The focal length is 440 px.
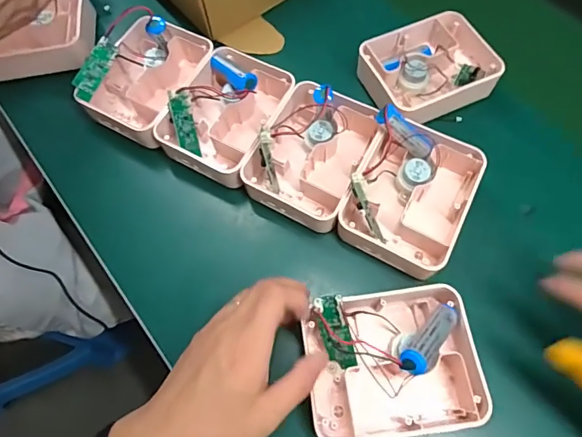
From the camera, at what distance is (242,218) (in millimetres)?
437

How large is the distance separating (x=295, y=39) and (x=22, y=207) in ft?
1.634

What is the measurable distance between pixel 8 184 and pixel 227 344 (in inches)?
20.96

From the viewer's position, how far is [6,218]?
64.0 centimetres

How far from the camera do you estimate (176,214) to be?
45.2cm

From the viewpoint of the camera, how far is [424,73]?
0.439 meters

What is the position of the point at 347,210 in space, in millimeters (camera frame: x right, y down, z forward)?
(53, -9, 418)

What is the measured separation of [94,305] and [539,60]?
68.4cm

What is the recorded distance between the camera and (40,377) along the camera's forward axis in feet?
3.049

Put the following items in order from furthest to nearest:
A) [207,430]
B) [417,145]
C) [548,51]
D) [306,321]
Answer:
1. [548,51]
2. [417,145]
3. [306,321]
4. [207,430]

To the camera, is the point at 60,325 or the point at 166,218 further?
the point at 60,325

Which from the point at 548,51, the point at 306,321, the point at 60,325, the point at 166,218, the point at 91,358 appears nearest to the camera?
the point at 306,321

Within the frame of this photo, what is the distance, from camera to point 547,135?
0.563 meters

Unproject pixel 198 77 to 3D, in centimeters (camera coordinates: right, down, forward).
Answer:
(-9.6, -14.8, 44.7)

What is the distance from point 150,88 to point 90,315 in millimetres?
339

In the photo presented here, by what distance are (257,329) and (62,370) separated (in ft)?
2.550

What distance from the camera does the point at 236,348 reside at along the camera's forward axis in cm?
31.4

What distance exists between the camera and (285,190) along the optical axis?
43.3cm

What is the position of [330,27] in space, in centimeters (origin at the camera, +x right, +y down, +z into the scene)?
(4.8, -23.4, 51.4)

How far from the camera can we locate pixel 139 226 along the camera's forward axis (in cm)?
45.7

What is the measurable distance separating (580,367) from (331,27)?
0.417 meters

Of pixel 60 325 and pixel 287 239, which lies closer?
pixel 287 239

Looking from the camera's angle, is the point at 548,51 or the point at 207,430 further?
the point at 548,51
